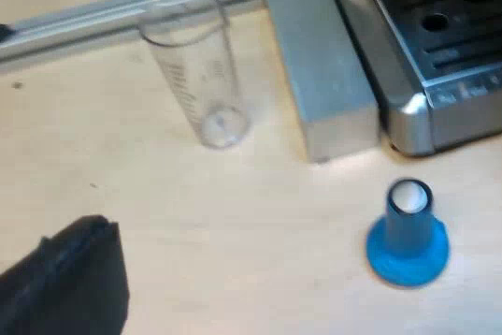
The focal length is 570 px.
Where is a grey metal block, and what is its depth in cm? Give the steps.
Pixel: (318, 54)
Edges: (274, 25), (338, 8)
Span in the image = sqrt((338 - 274)^2 + (25 - 8)^2) = 66 px
Physical span ≈ 5.0 cm
Distance = focal length * physical span / span in the image = 570 * 5.0 / 66 = 43.2 cm
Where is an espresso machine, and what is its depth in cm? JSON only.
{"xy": [486, 45], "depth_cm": 37.9}
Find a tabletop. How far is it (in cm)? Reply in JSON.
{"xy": [215, 232], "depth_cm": 37.8}
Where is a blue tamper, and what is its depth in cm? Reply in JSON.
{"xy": [407, 234], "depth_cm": 30.9}
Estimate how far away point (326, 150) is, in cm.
39.3
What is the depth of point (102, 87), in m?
0.478
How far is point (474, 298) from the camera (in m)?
0.330
